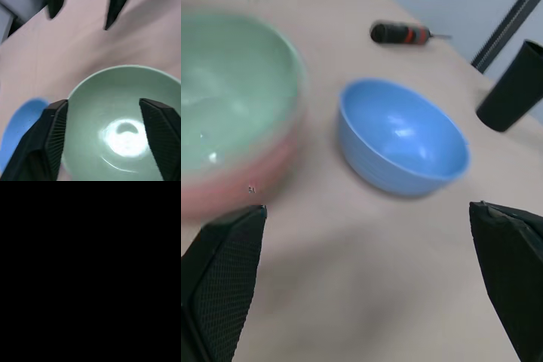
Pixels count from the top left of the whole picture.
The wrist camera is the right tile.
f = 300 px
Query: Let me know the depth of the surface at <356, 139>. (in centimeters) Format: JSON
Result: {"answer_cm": 23}
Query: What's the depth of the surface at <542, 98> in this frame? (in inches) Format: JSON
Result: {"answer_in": 17}
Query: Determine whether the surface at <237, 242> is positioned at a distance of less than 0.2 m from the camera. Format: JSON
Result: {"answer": true}
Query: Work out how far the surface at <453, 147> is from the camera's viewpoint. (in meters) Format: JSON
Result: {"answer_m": 0.30}
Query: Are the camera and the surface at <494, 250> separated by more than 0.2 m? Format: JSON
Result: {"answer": false}
